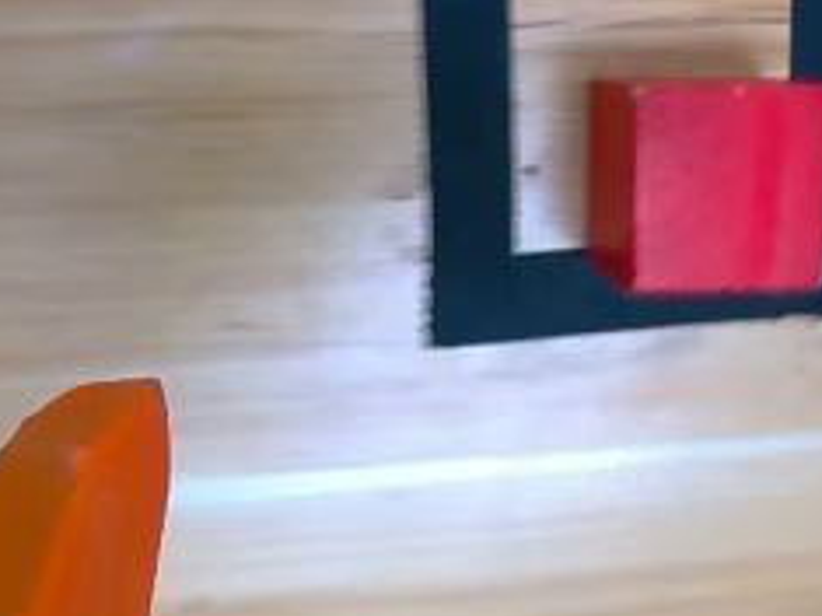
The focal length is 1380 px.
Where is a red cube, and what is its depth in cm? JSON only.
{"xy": [704, 173], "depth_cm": 26.5}
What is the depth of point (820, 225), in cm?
27.3
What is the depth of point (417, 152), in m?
0.30
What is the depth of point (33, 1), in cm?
27.7
